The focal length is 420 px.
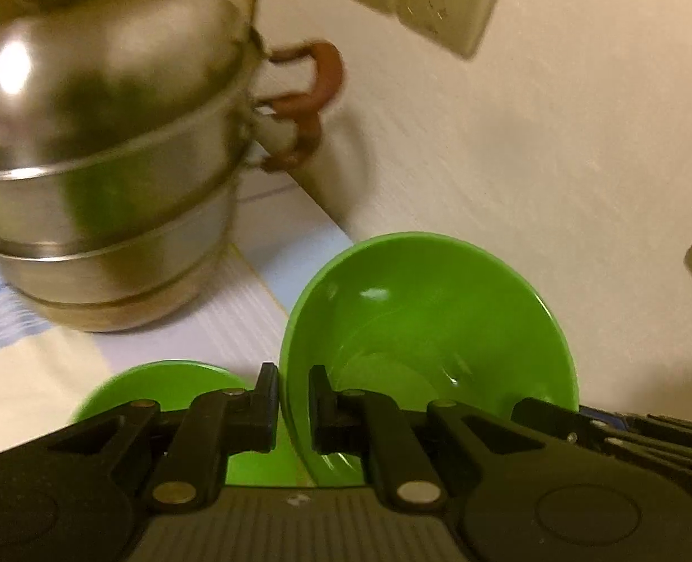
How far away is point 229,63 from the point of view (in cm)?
23.4

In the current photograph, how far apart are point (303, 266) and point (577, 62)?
0.324 meters

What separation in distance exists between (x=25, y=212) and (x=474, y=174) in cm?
32.4

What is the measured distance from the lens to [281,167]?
31.2 centimetres

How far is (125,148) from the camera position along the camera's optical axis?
0.625 feet

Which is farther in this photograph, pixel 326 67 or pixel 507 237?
pixel 507 237

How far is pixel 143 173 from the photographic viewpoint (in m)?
0.212

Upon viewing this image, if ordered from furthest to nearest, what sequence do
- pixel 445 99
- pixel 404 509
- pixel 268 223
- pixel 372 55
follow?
pixel 268 223
pixel 372 55
pixel 445 99
pixel 404 509

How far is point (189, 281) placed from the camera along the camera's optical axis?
12.94 inches

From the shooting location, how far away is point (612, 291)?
262mm

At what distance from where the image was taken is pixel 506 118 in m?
0.280

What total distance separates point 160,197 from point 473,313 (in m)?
0.196

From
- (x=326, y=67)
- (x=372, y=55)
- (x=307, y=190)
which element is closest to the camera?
(x=326, y=67)

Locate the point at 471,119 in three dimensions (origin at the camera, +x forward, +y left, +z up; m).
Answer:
(0.305, -0.103, 0.127)

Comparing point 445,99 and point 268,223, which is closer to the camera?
point 445,99

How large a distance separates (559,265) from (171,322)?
1.106ft

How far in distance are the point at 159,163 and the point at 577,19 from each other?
28.0 centimetres

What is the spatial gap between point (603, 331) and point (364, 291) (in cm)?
20.6

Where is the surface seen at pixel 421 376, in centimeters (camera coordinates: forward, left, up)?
(23.4, -4.4, -5.5)

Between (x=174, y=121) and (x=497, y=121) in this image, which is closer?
(x=174, y=121)

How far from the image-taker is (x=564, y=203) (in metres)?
0.271

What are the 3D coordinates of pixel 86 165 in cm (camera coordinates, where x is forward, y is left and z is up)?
(18.1, 13.4, 6.1)

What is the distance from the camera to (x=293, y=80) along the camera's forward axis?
0.450 metres
